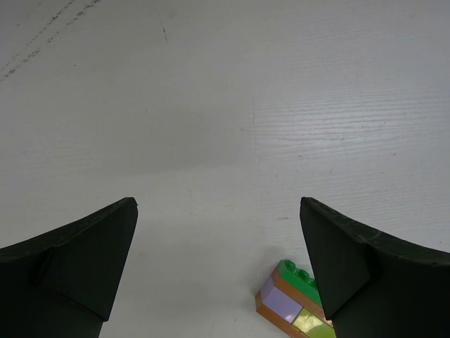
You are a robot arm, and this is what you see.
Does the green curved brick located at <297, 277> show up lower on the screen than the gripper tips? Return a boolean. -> True.
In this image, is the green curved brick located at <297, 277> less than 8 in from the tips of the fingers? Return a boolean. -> True
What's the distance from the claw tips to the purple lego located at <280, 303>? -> 15.1 cm in a straight line.
